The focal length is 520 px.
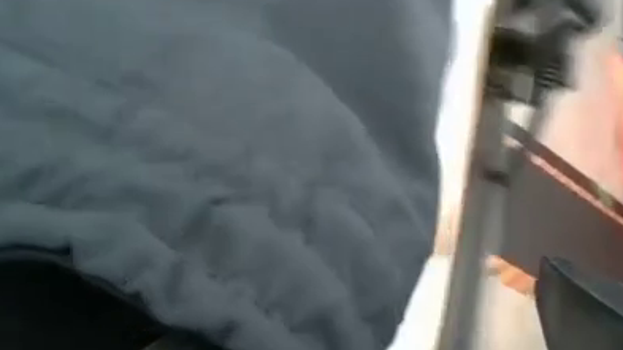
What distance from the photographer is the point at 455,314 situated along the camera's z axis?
19.0 centimetres

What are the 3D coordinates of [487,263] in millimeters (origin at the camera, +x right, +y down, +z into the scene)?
(74, 37, 208)

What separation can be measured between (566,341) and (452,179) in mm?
136

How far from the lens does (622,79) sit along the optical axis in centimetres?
253.2

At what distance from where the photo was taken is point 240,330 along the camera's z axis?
0.072 meters

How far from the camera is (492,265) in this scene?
0.684 ft

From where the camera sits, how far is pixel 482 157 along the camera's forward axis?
0.227m

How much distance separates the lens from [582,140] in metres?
2.052

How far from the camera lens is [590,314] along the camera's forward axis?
77 millimetres

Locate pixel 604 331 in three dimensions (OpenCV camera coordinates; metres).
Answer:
(0.045, 0.024, 0.073)

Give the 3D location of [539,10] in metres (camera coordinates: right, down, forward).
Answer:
(0.110, -0.080, 0.236)

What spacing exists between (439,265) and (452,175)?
0.143ft

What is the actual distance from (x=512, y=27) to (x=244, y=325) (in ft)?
0.745

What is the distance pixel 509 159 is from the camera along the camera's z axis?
0.230m

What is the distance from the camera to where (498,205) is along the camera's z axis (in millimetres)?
222
